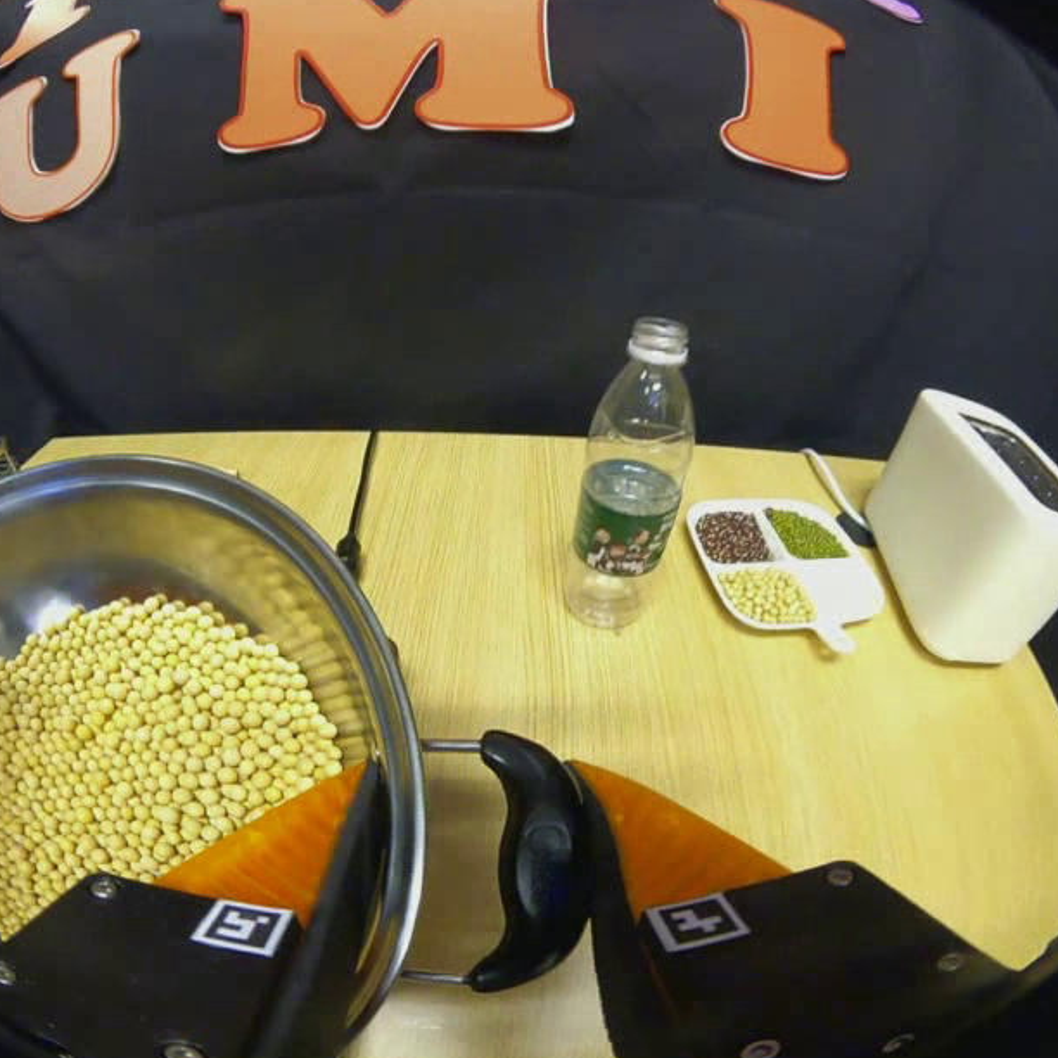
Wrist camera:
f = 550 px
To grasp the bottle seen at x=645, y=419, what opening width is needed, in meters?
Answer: About 0.054 meters
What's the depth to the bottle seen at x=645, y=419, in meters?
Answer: About 0.267 meters
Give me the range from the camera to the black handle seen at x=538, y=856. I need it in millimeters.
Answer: About 94 millimeters
